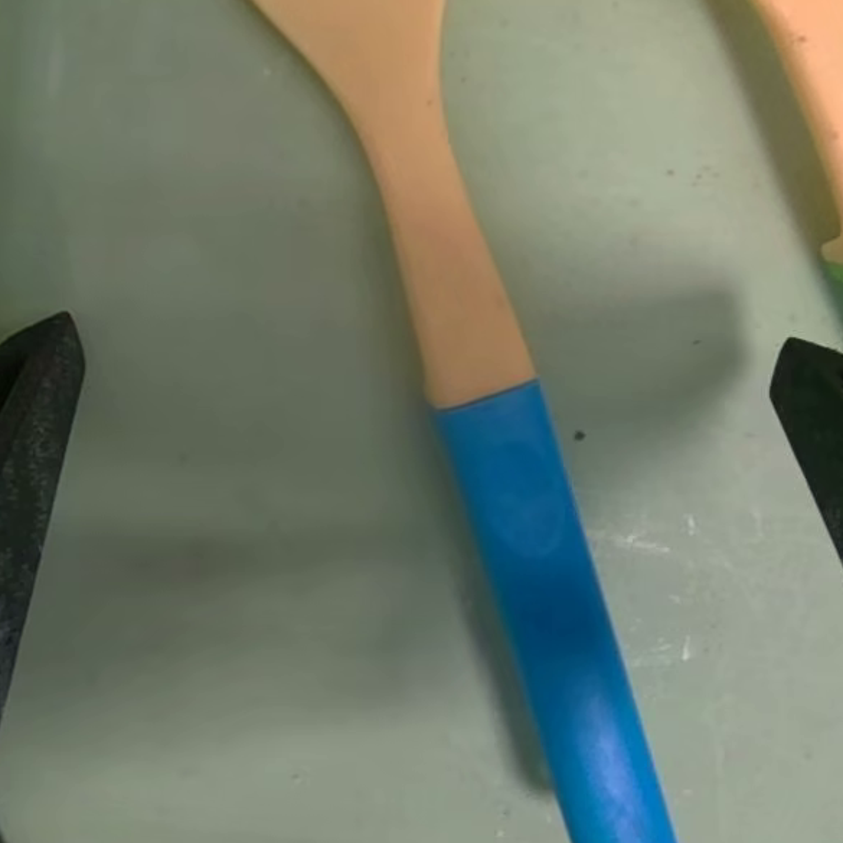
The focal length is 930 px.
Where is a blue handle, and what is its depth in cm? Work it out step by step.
Position in the image: (500, 434)
Endpoints: (517, 659), (612, 629)
Size in the image = √((612 − 517)² + (659 − 629)²) = 100 px
Physical size ≈ 1.3 cm
Distance from the camera = focal length × physical size ÷ size in the image = 930 × 1.3 ÷ 100 = 12.1 cm
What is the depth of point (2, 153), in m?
0.120
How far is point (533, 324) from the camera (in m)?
0.132
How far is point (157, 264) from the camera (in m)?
0.125
